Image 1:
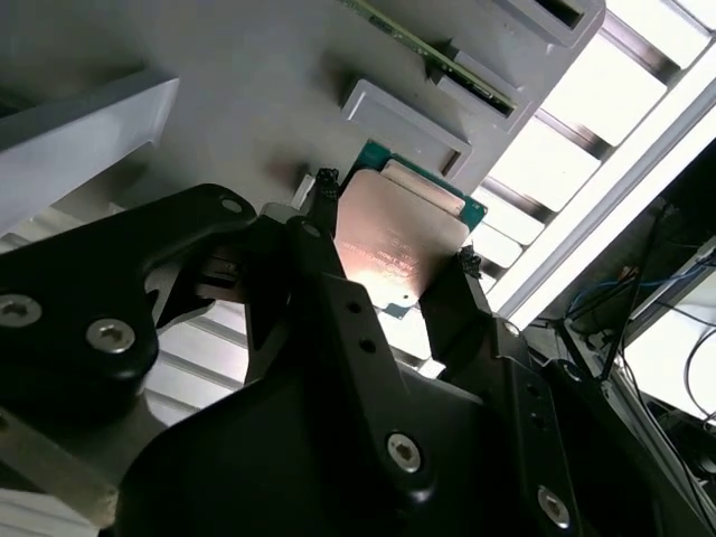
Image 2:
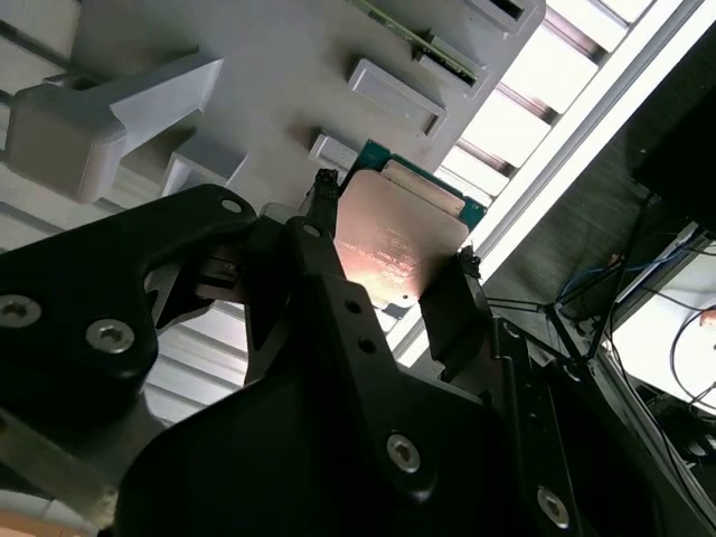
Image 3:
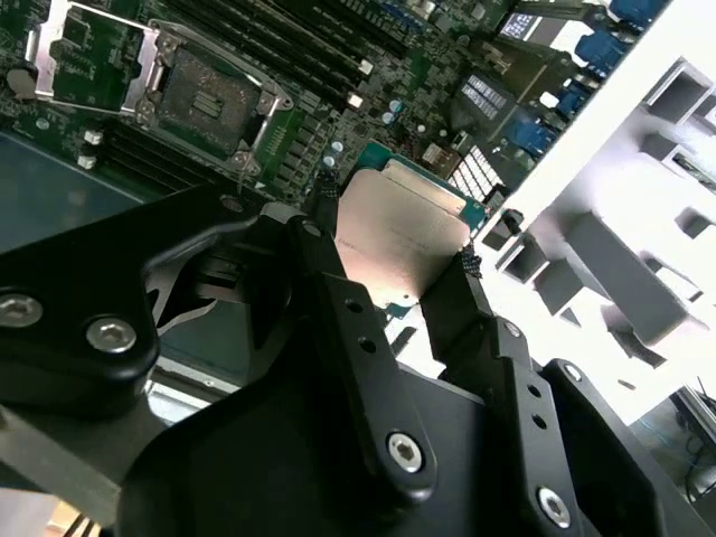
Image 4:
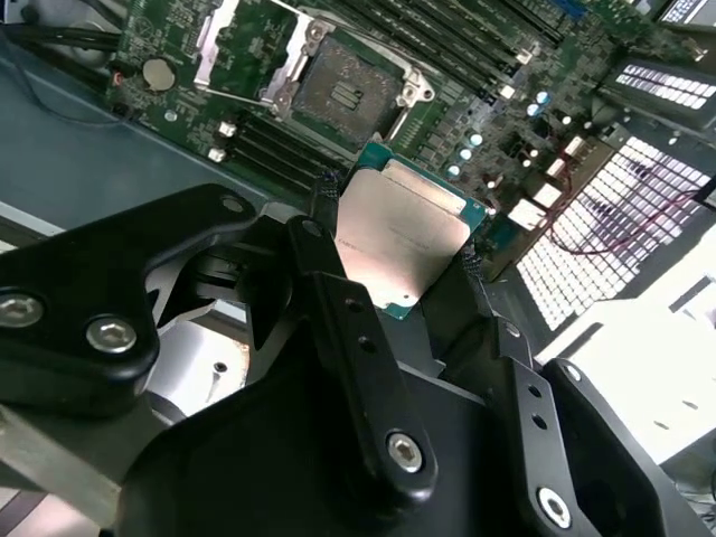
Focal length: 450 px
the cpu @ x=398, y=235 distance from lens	14.2 cm
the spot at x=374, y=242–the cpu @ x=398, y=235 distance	0.8 cm
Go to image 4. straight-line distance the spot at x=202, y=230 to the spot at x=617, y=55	30.8 cm
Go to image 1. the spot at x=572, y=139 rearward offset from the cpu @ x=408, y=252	6.3 cm
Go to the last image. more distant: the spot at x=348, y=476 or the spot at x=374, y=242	The spot at x=374, y=242
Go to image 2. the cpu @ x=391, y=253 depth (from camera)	15.2 cm
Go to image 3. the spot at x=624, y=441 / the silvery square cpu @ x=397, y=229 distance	8.4 cm
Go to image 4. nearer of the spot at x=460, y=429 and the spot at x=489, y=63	The spot at x=460, y=429
